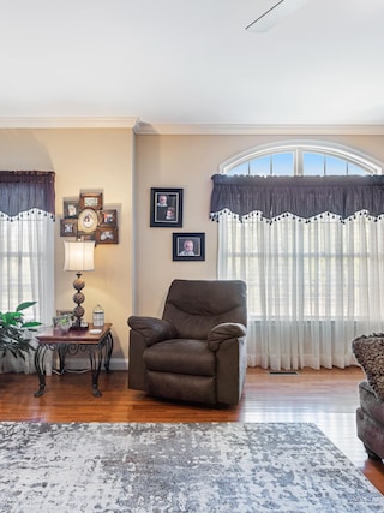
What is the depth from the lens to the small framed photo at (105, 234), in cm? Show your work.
Opposite edges: (95, 235), (118, 235)
Physical span across the view ≈ 25.1 cm
Span in pixels = 118 - 95 = 23 px
Focal length ≈ 390 px
Distance from the camera = focal length * physical span / span in pixels = 390 * 25.1 / 23 = 425.6 cm
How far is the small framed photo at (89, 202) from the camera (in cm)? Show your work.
Opposite edges: (78, 200), (103, 200)
Physical span across the view ≈ 25.8 cm
Span in pixels = 103 - 78 = 25 px
Distance from the camera = focal length * physical span / span in pixels = 390 * 25.8 / 25 = 402.5 cm
